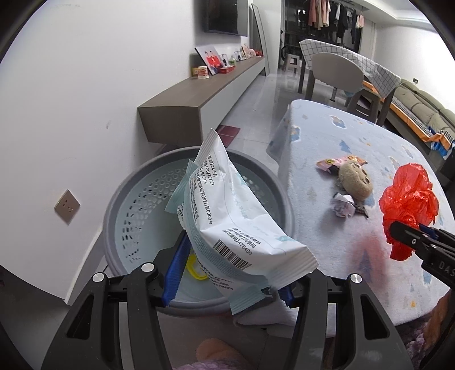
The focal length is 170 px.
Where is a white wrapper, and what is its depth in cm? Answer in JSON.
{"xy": [227, 225], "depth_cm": 8.8}
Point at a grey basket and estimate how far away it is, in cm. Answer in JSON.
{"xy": [128, 205], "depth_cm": 25.2}
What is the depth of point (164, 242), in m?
0.350
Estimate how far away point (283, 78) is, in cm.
264.9
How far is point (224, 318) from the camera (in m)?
0.465
